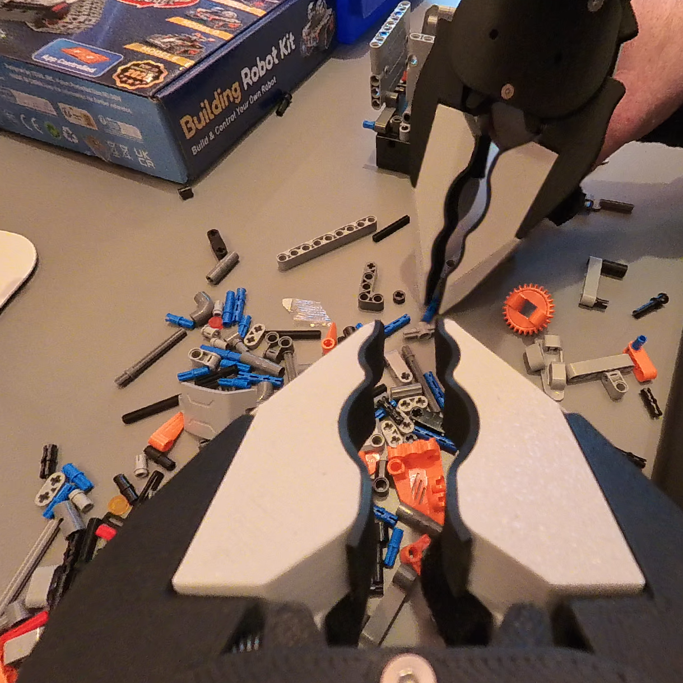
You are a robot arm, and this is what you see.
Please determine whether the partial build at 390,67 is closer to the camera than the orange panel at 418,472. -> No
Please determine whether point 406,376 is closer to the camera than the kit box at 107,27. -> Yes
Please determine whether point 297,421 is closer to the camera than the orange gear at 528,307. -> Yes
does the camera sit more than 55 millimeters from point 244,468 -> Yes
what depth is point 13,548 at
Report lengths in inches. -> 8.4 inches
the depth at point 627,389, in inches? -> 8.5 inches
